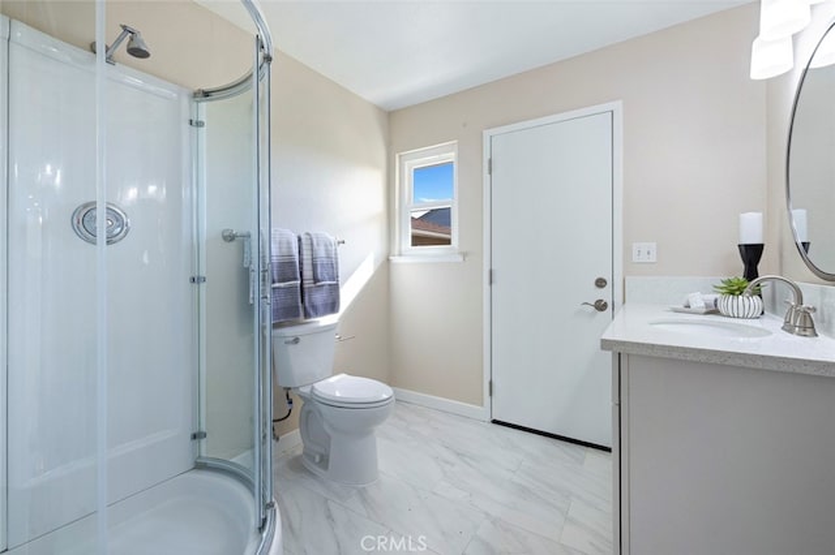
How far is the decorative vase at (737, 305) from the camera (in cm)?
143.9
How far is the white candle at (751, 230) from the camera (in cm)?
159.8
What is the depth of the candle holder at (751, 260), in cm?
159.4
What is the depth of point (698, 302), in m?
1.61
